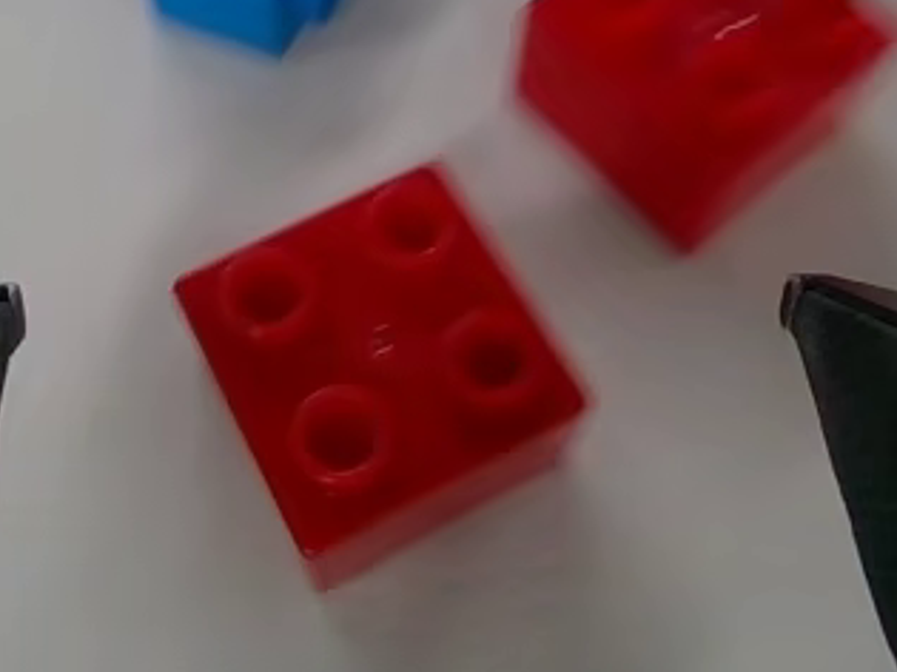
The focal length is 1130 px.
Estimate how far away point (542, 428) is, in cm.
10.7
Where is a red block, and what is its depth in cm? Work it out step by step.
Position in the image: (394, 382)
Opposite edges: (246, 436), (523, 302)
Span in pixels = sqrt((523 - 246)**2 + (436 - 302)**2) = 308 px
Real span ~ 3.0 cm
Depth = focal length * real span / span in pixels = 1130 * 3.0 / 308 = 11.0 cm
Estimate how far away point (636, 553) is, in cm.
12.5
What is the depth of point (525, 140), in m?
0.152
